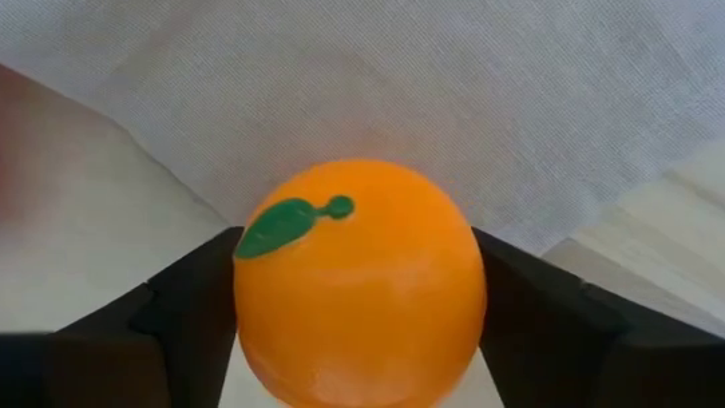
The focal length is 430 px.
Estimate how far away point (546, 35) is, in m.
0.10
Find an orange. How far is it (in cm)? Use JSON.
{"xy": [361, 298], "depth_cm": 7.4}
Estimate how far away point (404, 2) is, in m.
0.10
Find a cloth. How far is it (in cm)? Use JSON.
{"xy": [512, 58], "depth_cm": 10.2}
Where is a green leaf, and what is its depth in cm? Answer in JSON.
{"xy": [284, 222], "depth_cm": 8.1}
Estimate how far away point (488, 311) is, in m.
0.09
